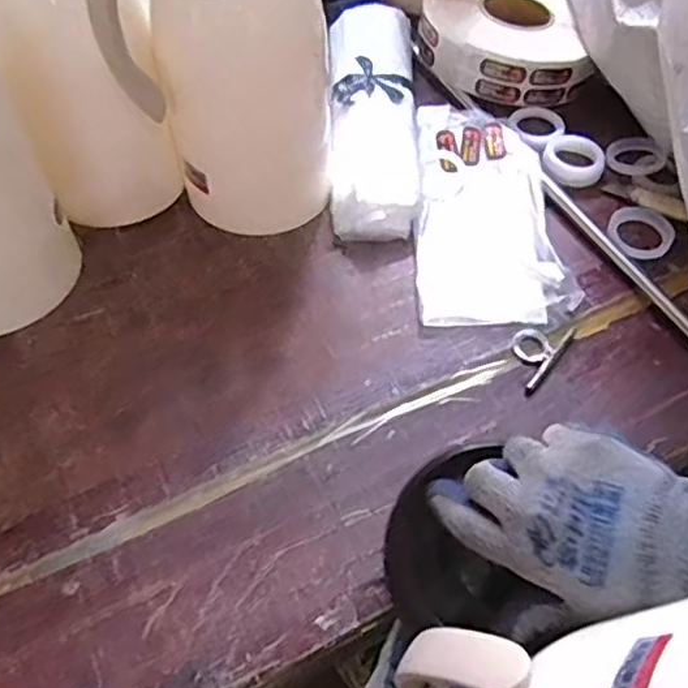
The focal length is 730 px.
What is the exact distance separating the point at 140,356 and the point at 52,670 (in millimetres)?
217

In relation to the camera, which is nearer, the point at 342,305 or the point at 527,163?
the point at 342,305

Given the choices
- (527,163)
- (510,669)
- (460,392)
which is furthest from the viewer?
(527,163)

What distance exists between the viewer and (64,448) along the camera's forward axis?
0.520m

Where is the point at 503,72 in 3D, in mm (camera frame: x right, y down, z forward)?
(159, -271, 709)

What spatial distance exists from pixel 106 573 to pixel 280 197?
1.049ft

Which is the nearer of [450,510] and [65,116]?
[450,510]

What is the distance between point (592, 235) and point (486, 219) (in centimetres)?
9.4

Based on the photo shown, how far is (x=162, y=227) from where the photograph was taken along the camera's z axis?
638mm

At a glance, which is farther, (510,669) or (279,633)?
(279,633)

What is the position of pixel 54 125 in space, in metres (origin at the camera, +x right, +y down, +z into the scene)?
(-0.225, -0.171, 0.576)

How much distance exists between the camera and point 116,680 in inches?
17.08

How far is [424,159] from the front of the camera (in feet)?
2.248

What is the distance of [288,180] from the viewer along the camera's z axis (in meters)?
0.611

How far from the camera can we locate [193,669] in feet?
1.428

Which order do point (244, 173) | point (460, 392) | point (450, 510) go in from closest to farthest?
point (450, 510) → point (460, 392) → point (244, 173)

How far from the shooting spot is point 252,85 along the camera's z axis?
22.09 inches

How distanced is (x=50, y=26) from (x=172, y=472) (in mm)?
332

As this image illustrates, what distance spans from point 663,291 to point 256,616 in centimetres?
40.1

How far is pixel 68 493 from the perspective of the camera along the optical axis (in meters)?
0.500

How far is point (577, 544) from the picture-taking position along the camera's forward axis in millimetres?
347

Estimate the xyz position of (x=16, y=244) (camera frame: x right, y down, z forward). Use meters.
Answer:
(-0.242, -0.074, 0.553)

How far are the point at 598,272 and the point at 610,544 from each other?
329 mm
